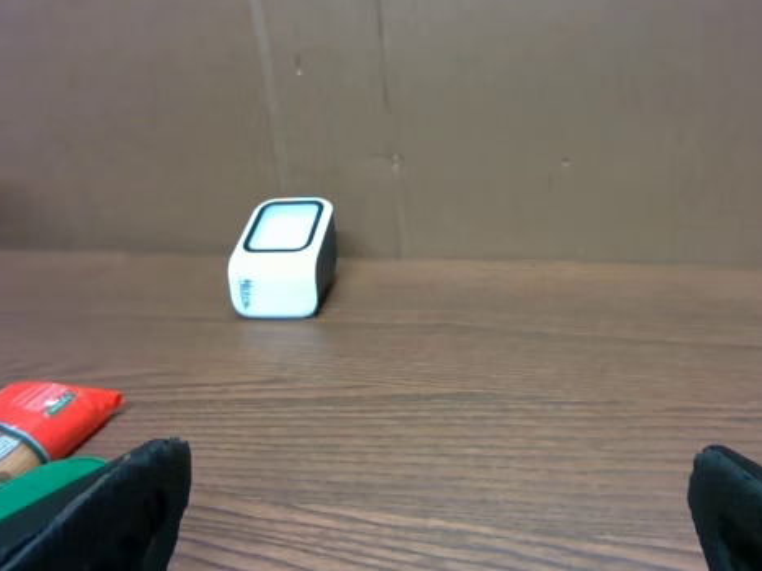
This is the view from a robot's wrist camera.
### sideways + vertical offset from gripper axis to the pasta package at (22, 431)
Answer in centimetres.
27.1 left; 16.2 down

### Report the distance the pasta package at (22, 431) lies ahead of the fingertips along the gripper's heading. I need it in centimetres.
19.3

